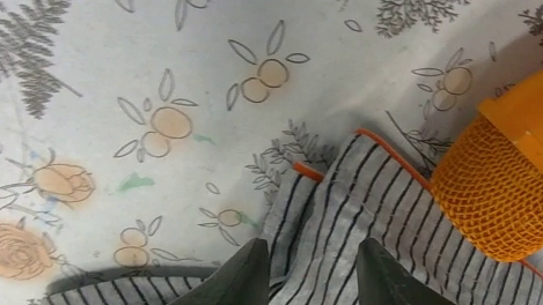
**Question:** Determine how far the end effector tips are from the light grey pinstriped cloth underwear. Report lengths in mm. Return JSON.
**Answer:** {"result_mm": 26}

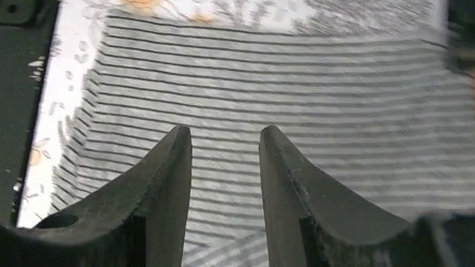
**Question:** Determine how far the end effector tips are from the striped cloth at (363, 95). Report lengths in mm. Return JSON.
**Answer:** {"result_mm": 156}

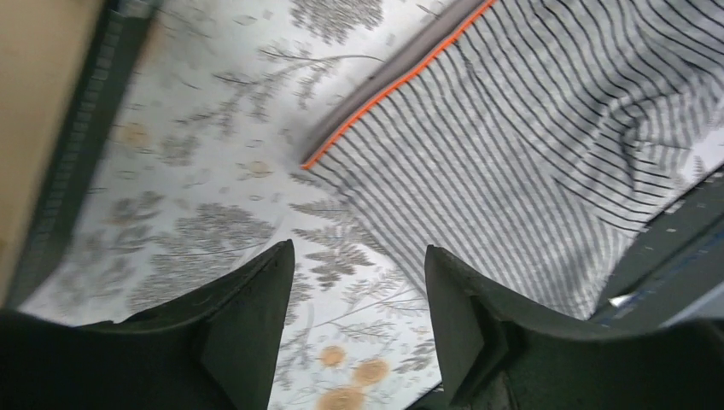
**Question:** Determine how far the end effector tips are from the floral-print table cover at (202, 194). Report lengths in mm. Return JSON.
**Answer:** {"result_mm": 115}

